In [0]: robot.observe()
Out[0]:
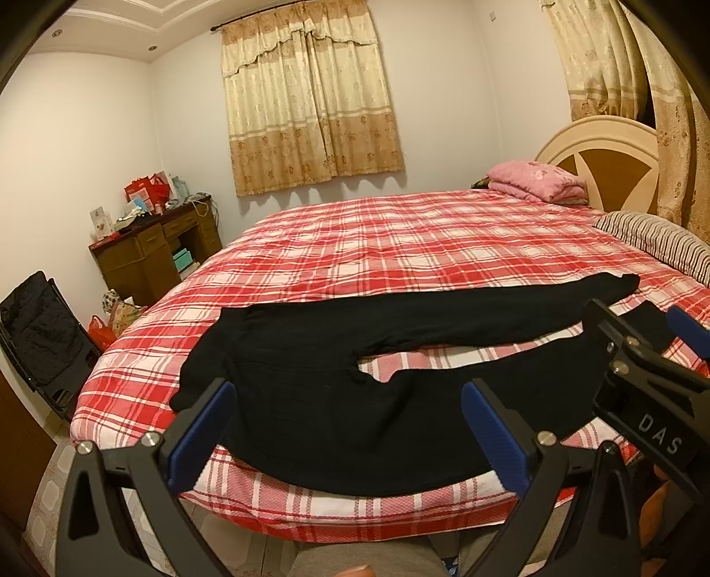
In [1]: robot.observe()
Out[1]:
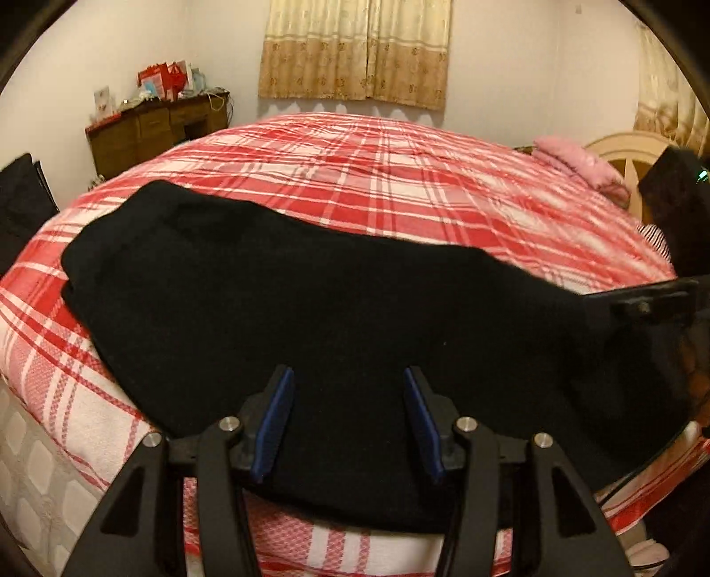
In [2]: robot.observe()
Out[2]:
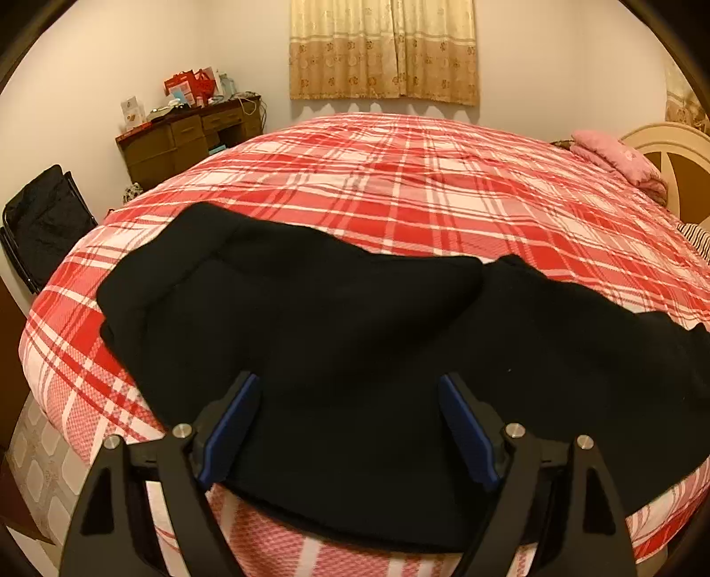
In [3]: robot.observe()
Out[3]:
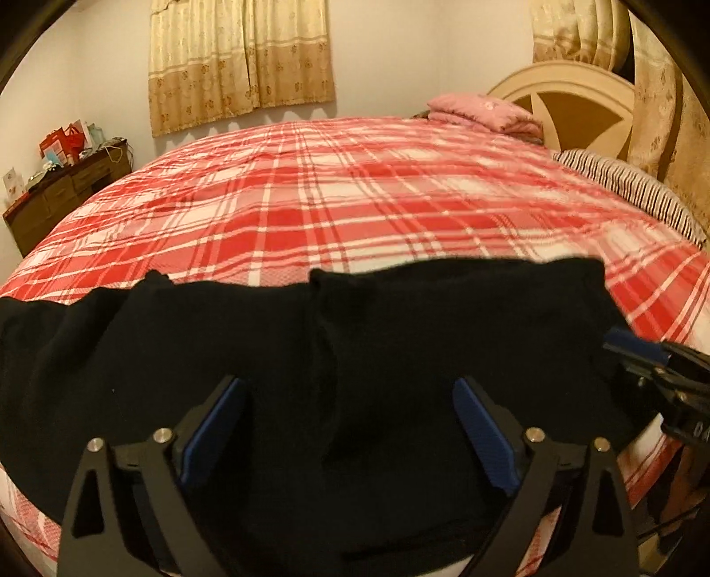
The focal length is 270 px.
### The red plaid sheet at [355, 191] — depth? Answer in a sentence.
The depth is 0.273 m.

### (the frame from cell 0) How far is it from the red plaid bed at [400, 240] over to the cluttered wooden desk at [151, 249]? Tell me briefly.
1.674 m

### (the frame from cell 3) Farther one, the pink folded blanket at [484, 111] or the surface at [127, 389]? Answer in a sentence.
The pink folded blanket at [484, 111] is further.

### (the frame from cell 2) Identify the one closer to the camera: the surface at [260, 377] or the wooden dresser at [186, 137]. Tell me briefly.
Going with the surface at [260, 377].

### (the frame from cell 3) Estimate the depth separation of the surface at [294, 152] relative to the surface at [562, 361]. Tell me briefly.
Looks like 0.336 m.

